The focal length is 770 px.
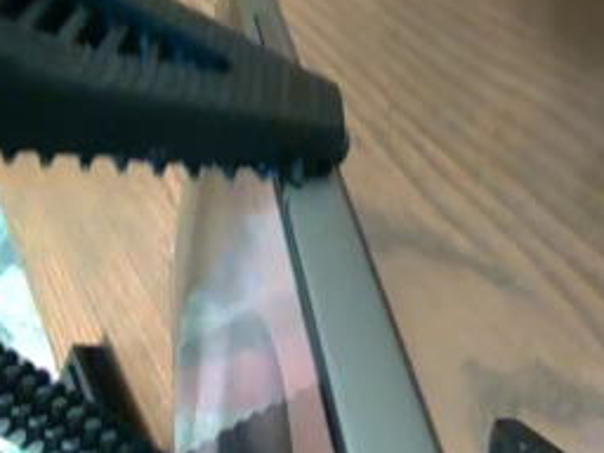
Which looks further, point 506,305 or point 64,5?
point 506,305

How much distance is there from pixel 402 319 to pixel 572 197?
7.4 cm

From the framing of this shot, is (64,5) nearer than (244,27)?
Yes

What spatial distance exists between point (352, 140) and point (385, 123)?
0.018 meters

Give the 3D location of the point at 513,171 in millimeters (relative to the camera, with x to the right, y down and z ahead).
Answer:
(65, -17, 247)

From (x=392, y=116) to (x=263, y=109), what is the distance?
219mm

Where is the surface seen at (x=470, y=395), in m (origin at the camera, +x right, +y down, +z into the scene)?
(0.052, 0.053, 0.247)

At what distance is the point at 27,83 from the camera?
2.58 inches

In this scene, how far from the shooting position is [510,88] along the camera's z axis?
25.1cm

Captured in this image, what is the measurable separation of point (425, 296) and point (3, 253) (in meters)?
0.661

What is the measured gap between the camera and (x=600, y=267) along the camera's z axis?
0.719 ft

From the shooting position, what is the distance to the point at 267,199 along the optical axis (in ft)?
0.268

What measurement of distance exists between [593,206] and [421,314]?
7.0 cm

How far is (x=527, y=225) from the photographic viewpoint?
9.42 inches

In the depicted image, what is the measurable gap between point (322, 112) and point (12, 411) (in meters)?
0.094

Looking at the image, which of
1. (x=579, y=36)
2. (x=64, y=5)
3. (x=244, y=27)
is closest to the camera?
(x=64, y=5)

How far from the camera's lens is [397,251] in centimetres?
28.1

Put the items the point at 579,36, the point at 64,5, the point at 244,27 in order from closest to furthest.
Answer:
the point at 64,5 < the point at 244,27 < the point at 579,36

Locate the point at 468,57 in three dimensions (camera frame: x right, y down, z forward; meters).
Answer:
(0.056, -0.058, 0.267)

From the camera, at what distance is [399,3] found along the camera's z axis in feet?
0.976

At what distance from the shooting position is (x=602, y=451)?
212 mm

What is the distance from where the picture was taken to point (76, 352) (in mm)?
454
